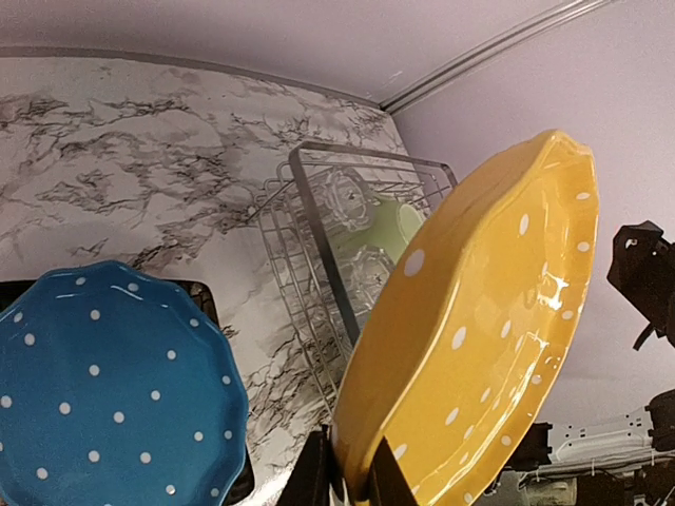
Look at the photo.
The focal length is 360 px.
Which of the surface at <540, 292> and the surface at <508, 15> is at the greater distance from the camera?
the surface at <508, 15>
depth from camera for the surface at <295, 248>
approx. 42 cm
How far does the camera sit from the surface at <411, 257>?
approx. 8 cm
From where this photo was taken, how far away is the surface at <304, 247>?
approx. 42 cm
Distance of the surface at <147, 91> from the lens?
approx. 32 cm
